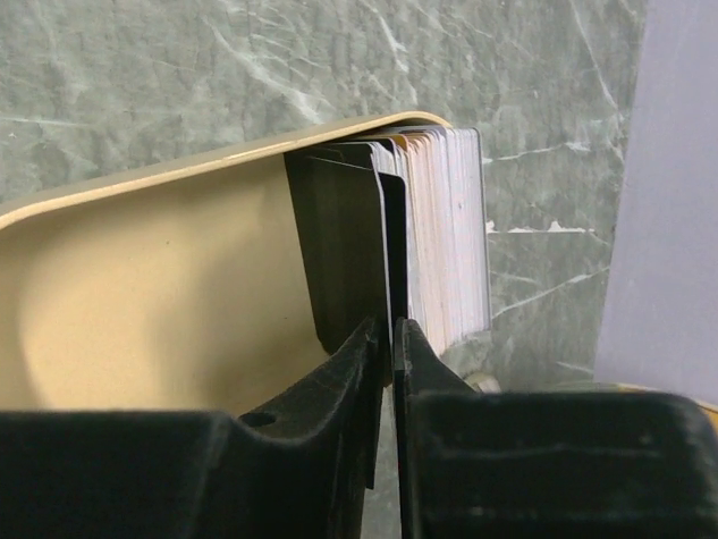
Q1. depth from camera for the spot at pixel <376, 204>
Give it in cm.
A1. 16.1

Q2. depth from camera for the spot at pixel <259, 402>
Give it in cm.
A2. 21.7

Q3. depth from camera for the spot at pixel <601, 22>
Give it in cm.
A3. 32.1

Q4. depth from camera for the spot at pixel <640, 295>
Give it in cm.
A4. 37.8

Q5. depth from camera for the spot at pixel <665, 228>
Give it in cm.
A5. 36.0

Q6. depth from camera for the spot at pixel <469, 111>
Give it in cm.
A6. 26.2

